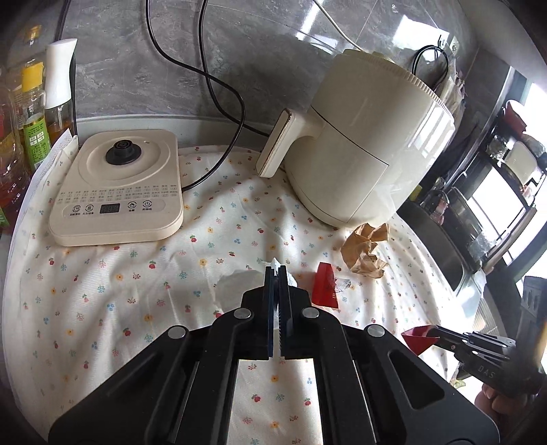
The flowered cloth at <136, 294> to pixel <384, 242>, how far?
388 mm.
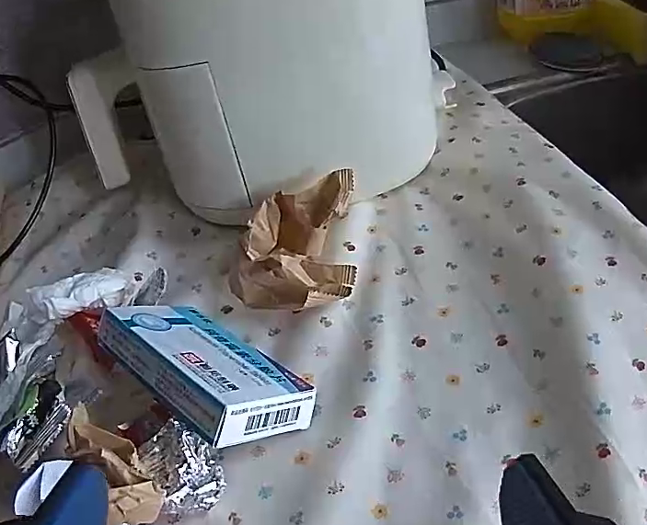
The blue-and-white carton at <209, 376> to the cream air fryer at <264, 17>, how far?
198 mm.
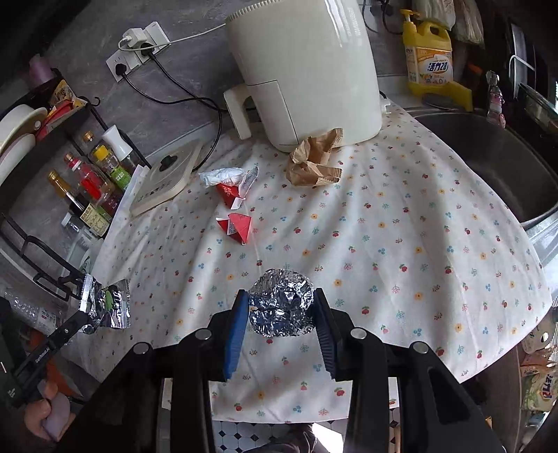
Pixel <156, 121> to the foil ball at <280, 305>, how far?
594 mm.
